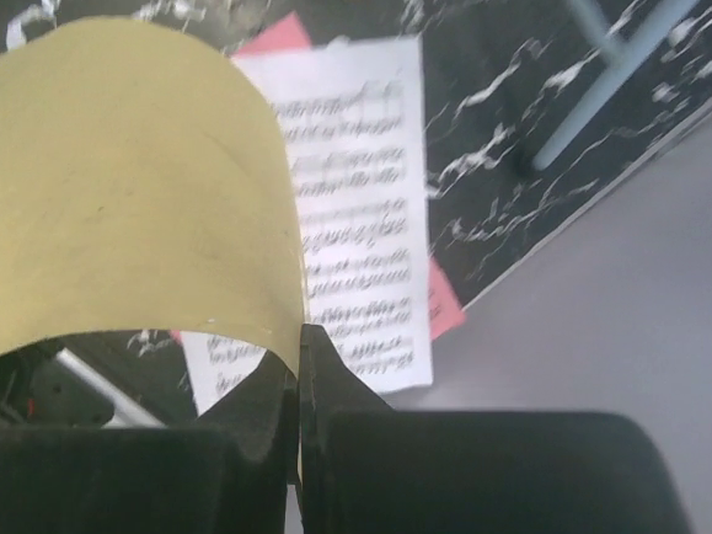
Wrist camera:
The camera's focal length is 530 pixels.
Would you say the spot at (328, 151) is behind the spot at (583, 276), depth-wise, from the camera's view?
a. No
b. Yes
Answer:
a
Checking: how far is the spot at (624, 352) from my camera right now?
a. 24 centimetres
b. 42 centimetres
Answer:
b
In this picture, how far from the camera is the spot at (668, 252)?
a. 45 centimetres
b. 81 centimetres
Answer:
a
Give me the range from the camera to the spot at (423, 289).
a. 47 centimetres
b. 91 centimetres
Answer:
a
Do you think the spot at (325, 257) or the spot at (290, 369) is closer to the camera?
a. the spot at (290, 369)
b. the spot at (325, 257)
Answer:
a
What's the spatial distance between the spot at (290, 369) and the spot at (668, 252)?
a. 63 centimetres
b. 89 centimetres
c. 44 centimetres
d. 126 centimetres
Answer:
c
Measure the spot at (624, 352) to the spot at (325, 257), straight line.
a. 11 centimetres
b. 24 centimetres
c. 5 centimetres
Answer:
b
